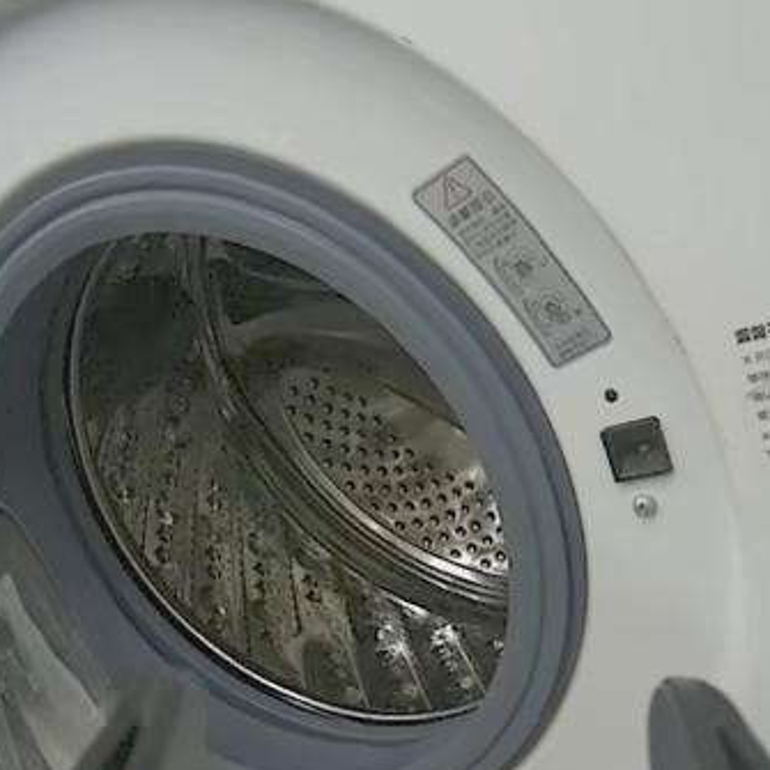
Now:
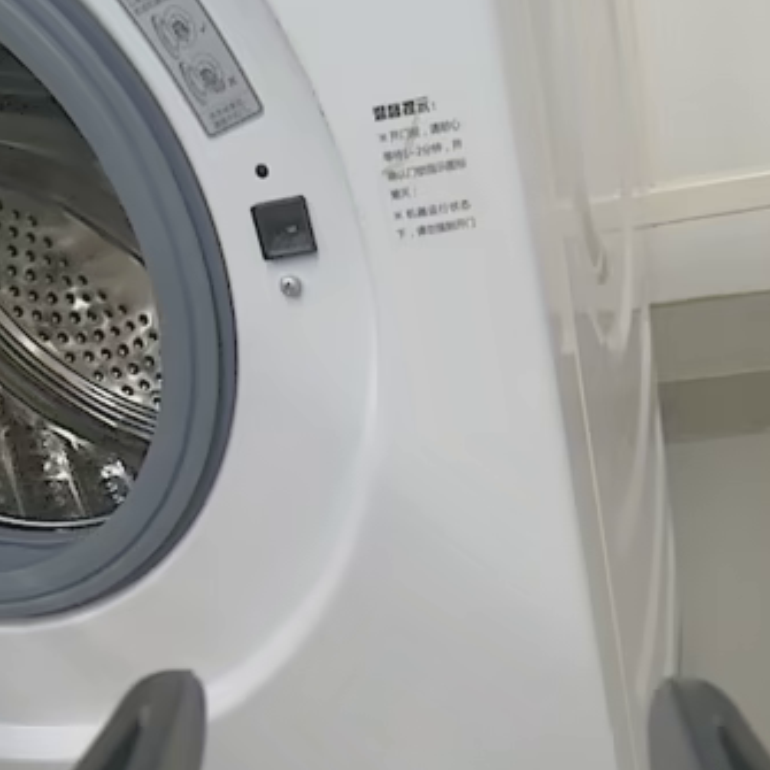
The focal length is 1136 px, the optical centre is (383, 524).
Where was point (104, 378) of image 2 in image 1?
[435, 544]
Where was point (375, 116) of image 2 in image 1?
[738, 338]
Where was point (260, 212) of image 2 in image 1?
[610, 435]
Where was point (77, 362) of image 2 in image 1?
[408, 530]
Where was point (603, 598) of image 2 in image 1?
out of view
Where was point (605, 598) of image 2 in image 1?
out of view
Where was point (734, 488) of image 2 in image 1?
out of view
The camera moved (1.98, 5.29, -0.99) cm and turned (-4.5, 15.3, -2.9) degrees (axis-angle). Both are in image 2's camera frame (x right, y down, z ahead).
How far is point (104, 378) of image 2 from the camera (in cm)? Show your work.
Same point in image 1: (435, 544)
Lens distortion: small
Corrected for the turn = (435, 544) rotated by (4.5, -15.3, 2.9) degrees = (128, 448)
Shift in y = 448 − 378 = 70 px
Pixels from centre = 448 − 524 = -76 px
Depth = (focal length × move down − pixels from centre × move ahead) / shift = (1136 × 5.29 − (-76) × (-0.99)) / 70 = (6009.44 − 75.24) / 70 = 5934.2 / 70 = 84.8 cm
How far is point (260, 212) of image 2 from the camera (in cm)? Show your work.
Same point in image 1: (610, 435)
Lens distortion: small
Corrected for the turn = (610, 435) rotated by (4.5, -15.3, 2.9) degrees = (311, 350)
Shift in y = 350 − 212 = 138 px
Pixels from centre = 350 − 524 = -174 px
Depth = (focal length × move down − pixels from centre × move ahead) / shift = (1136 × 5.29 − (-174) × (-0.99)) / 138 = (6009.44 − 172.26) / 138 = 5837.18 / 138 = 42.3 cm
